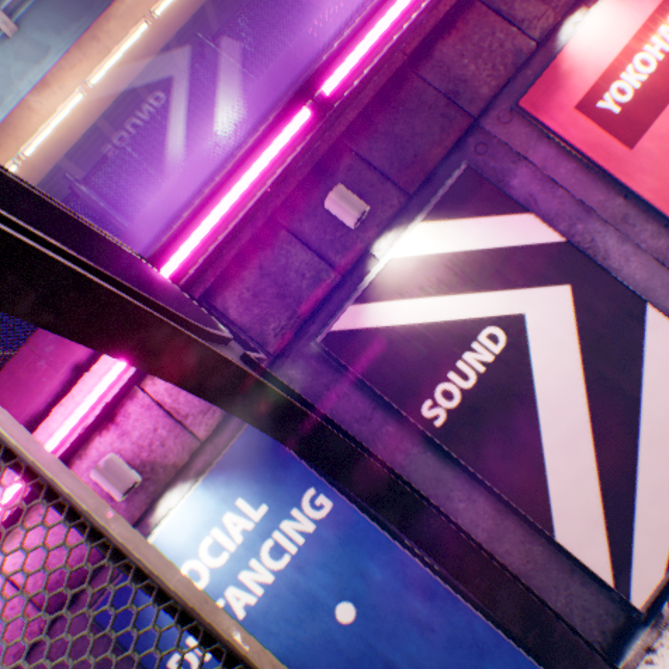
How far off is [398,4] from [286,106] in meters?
1.46

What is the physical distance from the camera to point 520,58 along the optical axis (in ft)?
17.2

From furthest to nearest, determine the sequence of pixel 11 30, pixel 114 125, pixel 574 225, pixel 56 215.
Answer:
pixel 114 125 > pixel 11 30 > pixel 574 225 > pixel 56 215

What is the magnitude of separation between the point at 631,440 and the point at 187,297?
4737mm

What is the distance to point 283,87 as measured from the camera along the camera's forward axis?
532cm

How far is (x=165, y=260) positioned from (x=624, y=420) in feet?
16.3

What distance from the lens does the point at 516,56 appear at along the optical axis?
524 cm

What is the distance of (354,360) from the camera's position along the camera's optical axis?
4.89 m

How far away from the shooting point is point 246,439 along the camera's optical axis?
15.9ft

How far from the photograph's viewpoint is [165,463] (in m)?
4.95

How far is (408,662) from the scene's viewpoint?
183 inches

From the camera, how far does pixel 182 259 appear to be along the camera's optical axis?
4066mm

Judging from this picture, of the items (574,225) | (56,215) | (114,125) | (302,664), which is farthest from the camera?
(114,125)

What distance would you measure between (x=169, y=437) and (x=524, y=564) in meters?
4.05

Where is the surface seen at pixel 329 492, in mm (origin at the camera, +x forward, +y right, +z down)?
(4786, -55, 1661)

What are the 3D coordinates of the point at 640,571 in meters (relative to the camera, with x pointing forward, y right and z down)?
(4.67, 3.13, 2.42)

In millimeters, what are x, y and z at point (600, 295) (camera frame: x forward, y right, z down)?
(4895, 2904, -429)

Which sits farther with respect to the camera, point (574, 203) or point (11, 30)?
point (11, 30)

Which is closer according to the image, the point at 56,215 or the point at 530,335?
the point at 56,215

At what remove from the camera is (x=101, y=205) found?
5650mm

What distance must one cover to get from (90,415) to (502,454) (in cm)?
441

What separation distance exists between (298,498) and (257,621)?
1.30 m
